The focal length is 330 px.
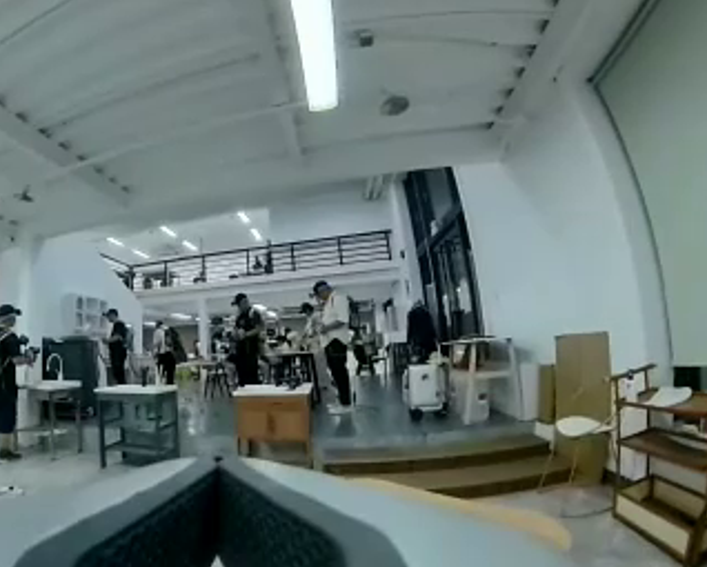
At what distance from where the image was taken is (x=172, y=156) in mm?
2563

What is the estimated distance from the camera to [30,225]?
2.707 meters

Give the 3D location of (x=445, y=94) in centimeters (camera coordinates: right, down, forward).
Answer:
(80.3, -145.2, 261.6)

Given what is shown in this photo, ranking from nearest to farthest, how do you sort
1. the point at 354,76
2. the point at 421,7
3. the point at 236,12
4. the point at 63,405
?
the point at 236,12
the point at 421,7
the point at 354,76
the point at 63,405

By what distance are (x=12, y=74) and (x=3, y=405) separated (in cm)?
293.2

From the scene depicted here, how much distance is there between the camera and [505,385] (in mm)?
3277

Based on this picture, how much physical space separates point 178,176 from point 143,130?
799mm

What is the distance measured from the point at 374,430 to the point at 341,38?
10.059 ft

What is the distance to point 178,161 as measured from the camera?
2666 mm

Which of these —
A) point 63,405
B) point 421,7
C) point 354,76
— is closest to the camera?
point 421,7

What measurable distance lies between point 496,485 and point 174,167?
364.7cm

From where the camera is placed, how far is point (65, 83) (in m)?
1.402

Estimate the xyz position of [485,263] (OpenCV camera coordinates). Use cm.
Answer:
(152.1, -22.5, 406.5)

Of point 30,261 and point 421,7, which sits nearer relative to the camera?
point 421,7

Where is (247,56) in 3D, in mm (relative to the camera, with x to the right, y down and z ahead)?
(-544, -1417, 1799)

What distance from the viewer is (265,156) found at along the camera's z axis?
296.6 centimetres

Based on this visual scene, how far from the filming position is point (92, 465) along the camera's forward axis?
86.12 inches

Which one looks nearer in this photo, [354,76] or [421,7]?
[421,7]

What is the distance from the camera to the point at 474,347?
9.876 ft

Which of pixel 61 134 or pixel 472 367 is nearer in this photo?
pixel 61 134

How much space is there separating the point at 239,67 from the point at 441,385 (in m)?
3.201

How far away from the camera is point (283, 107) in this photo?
206.6 centimetres

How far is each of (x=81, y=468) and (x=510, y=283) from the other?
4.490 m
